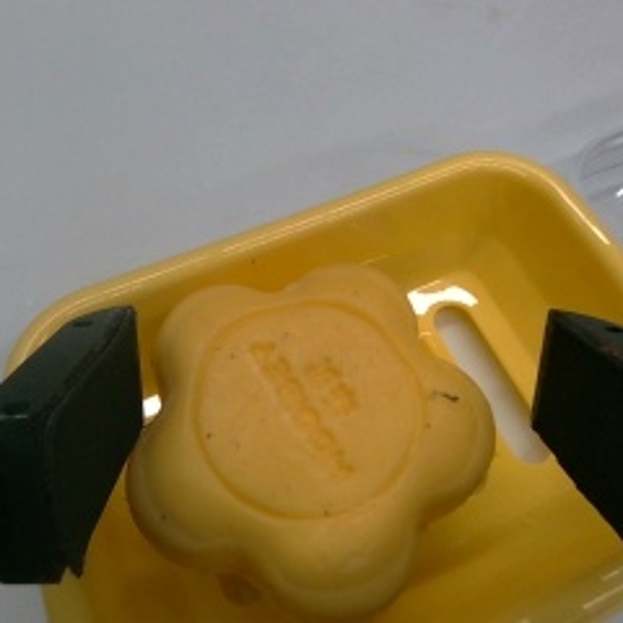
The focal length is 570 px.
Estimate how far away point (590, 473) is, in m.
0.083
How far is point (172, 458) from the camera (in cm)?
9.1
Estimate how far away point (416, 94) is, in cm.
19.0
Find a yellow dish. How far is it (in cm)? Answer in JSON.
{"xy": [515, 234], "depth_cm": 13.6}
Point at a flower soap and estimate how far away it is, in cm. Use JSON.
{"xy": [312, 455], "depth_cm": 9.0}
